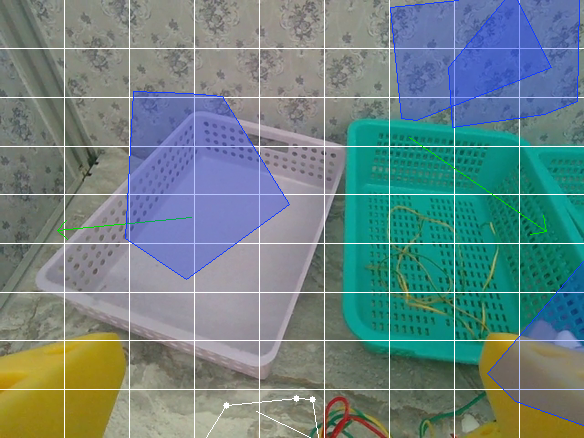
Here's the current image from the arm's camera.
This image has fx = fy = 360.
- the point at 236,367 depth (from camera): 36.6 cm
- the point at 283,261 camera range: 47.9 cm
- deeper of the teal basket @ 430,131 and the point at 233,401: the teal basket @ 430,131
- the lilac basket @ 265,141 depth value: 55.8 cm
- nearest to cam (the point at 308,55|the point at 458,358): the point at 458,358
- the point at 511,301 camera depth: 45.3 cm
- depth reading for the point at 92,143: 61.8 cm
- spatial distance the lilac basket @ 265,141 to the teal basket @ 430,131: 24.8 cm
